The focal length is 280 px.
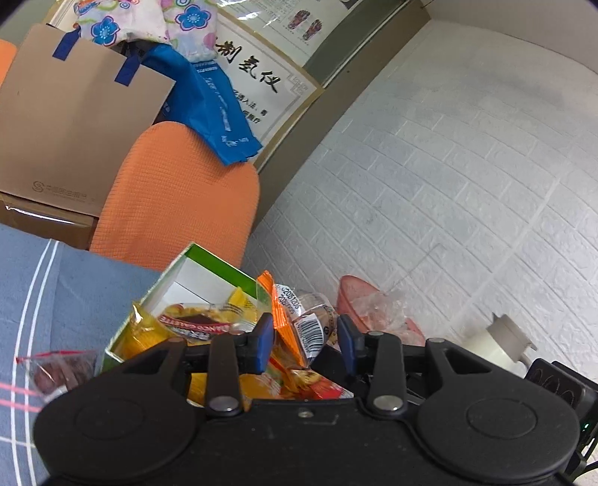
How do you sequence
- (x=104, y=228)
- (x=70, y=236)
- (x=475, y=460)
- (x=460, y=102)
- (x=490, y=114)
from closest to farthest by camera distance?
(x=475, y=460) → (x=104, y=228) → (x=70, y=236) → (x=490, y=114) → (x=460, y=102)

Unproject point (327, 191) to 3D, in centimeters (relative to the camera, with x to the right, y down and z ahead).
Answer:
(6.7, -21.2, 90.0)

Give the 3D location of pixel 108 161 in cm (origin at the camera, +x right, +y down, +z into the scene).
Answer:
(-43.8, -21.0, 47.4)

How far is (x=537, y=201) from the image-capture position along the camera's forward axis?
0.464 m

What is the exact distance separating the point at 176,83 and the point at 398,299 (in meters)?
0.643

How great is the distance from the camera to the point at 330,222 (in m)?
0.858

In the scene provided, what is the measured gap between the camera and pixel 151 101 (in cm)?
46.7

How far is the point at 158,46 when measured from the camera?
1.313 feet

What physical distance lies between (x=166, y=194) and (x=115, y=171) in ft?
0.532

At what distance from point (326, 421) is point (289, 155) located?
1008 mm

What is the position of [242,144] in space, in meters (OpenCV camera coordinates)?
(-0.162, -0.280, 0.645)

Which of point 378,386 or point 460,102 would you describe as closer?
point 378,386

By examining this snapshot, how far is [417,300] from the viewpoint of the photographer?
24.49 inches

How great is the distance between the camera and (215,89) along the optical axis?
62.9cm

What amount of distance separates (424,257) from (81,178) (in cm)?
82.5

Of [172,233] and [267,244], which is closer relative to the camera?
[172,233]

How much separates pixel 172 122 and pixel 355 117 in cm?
66.0

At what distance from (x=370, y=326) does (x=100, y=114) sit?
69.1 centimetres

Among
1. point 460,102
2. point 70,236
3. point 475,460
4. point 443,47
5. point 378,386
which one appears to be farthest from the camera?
point 443,47

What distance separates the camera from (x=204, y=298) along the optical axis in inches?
13.72

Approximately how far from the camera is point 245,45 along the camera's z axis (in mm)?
640

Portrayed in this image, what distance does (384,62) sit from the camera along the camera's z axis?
2.780 ft
